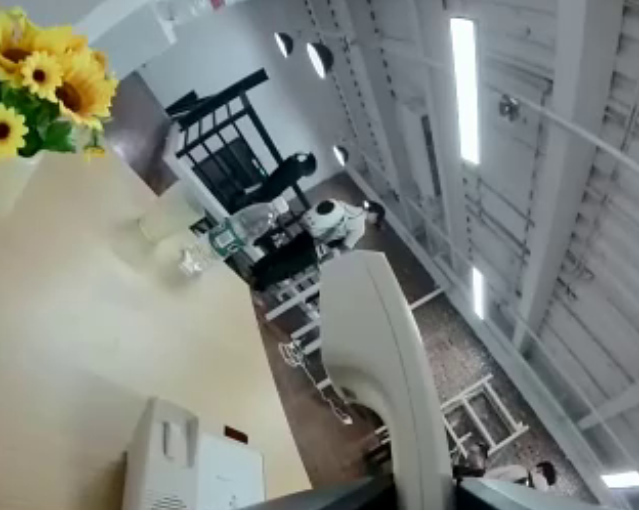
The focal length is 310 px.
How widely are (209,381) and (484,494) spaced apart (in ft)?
1.60

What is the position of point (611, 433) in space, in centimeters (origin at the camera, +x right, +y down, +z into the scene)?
(309.0, 184.1, 195.1)

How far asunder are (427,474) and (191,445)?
266 millimetres

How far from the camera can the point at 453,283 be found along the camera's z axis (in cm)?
499.8

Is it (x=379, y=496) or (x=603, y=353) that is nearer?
(x=379, y=496)

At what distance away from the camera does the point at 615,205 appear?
5.475 feet

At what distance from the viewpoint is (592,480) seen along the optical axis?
7.595 ft

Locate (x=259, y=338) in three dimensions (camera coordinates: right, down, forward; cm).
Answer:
(-15.2, 19.7, 75.2)

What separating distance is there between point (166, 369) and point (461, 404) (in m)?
4.64

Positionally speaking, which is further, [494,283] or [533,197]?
[494,283]

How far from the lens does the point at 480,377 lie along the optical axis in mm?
4071

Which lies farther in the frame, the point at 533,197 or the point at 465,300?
the point at 465,300

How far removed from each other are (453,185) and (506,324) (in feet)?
7.63

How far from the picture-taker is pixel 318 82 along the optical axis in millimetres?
5477

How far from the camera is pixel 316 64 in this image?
4.52 metres

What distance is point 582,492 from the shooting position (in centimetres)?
236.9

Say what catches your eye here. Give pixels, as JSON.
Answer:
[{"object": "handset", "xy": [388, 410]}]

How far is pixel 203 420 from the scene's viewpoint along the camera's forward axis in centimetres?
29.3
